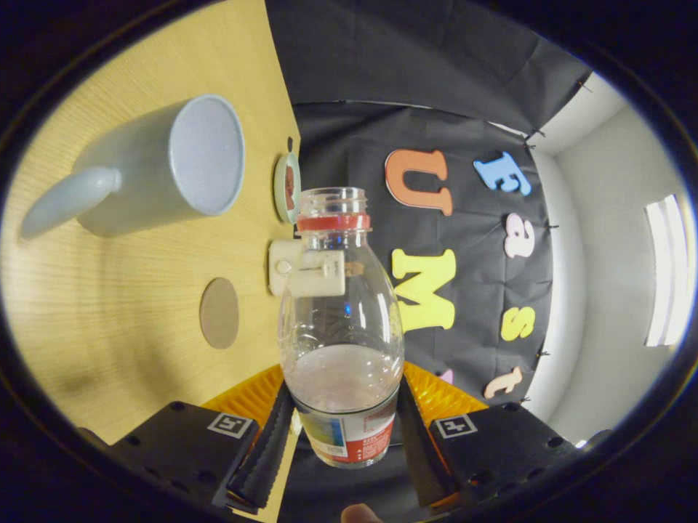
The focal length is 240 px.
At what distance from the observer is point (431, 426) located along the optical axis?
65 millimetres

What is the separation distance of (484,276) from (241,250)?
3.158ft

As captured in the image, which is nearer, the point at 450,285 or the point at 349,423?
the point at 349,423

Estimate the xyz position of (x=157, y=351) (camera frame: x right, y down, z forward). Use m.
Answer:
(-0.184, 0.096, 0.156)

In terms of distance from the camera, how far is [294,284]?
0.323 feet

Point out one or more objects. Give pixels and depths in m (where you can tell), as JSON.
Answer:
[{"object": "round brown coaster", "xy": [218, 314], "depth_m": 0.284}, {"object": "pale grey cup", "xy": [163, 171], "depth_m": 0.057}, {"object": "clear plastic bottle", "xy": [340, 327]}, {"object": "wooden table", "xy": [90, 311]}]

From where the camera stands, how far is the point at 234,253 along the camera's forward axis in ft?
1.128

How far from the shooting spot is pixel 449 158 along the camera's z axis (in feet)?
3.010

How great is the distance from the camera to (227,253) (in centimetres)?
32.3

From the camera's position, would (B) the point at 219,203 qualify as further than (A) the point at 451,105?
No

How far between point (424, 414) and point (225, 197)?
151 mm

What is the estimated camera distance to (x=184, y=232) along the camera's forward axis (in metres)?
0.216

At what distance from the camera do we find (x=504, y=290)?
0.955 m

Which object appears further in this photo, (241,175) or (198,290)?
(198,290)

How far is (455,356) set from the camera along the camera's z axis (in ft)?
2.932

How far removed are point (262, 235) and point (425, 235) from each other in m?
0.625

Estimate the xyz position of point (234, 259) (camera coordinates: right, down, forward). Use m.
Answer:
(-0.181, -0.005, 0.346)

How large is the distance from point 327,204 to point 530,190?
1472 mm
